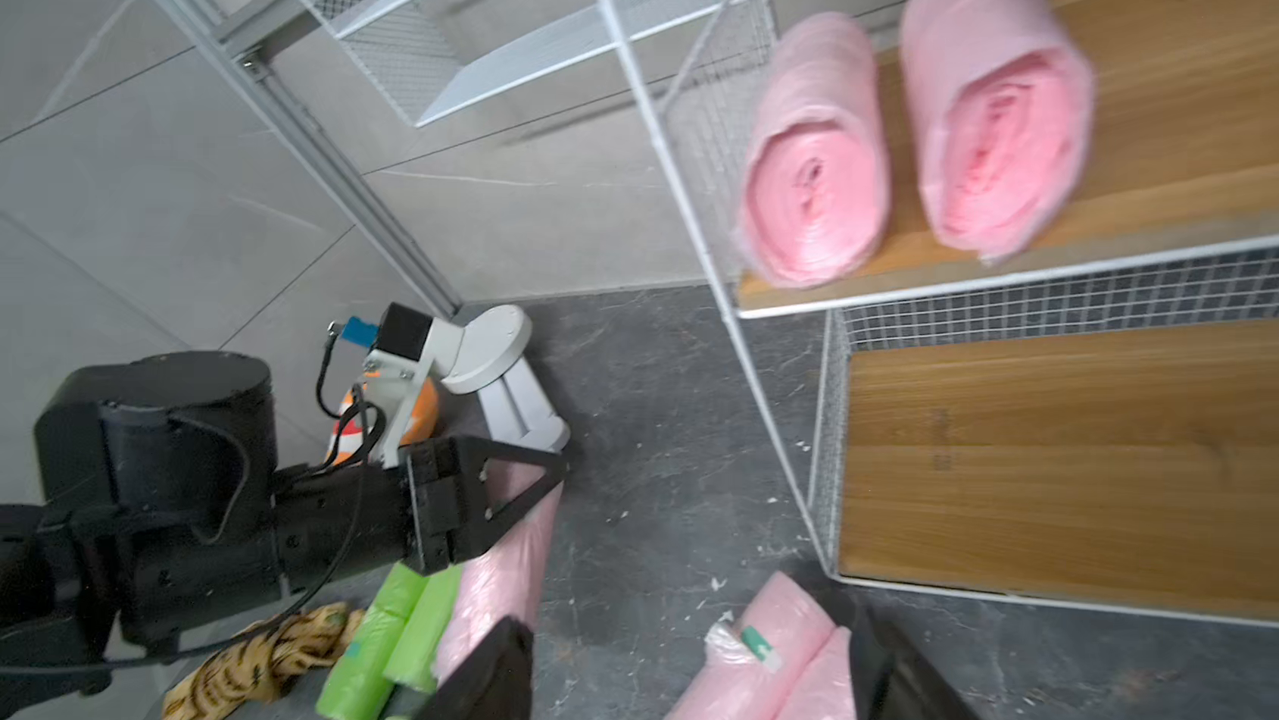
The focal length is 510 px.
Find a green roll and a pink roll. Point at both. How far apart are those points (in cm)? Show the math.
Green roll: pixel (411, 664), depth ≈ 39.3 cm
Pink roll: pixel (815, 193), depth ≈ 17.3 cm
Offset in the image plane ≈ 38.1 cm
Depth offset = 39.3 - 17.3 = 22.0 cm
Total distance = sqrt(offset in the image plane^2 + depth offset^2) = sqrt(38.1^2 + 22.0^2) = 44.0 cm
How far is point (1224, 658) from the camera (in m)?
0.261
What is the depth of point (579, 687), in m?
0.373
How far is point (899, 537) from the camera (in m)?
0.347
